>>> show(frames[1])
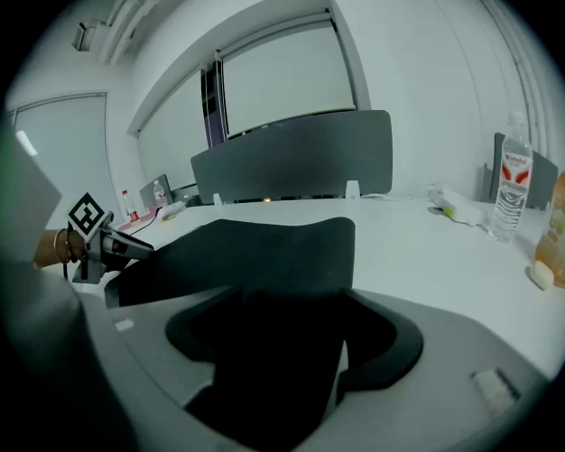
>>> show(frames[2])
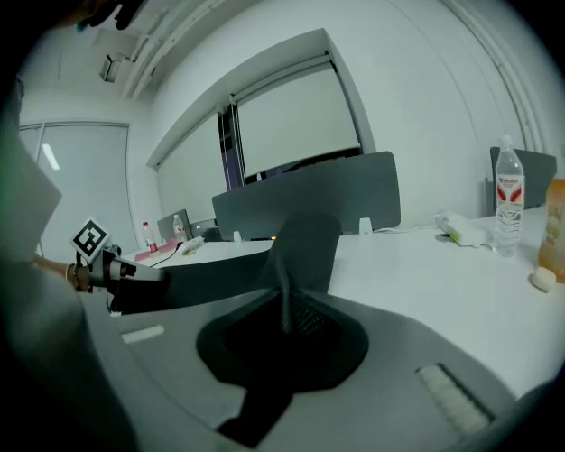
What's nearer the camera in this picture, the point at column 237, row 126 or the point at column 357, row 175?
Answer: The nearer one is the point at column 357, row 175.
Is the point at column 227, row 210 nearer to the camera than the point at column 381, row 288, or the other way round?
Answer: The point at column 381, row 288 is nearer.
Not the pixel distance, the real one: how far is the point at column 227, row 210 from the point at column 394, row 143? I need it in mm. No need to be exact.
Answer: My estimate is 731 mm.
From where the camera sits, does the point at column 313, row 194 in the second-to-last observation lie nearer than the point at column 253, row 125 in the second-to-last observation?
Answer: Yes
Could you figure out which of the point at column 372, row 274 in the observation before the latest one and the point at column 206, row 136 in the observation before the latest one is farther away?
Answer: The point at column 206, row 136 in the observation before the latest one lies farther out.
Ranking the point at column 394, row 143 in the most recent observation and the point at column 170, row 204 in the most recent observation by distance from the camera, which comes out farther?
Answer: The farther one is the point at column 170, row 204 in the most recent observation.
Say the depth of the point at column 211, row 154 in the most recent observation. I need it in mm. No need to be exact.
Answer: It's 868 mm away.
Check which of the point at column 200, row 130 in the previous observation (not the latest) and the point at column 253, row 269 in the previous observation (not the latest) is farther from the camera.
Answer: The point at column 200, row 130 in the previous observation (not the latest) is deeper.
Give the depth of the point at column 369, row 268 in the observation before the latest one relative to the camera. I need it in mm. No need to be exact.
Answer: Around 144 mm.
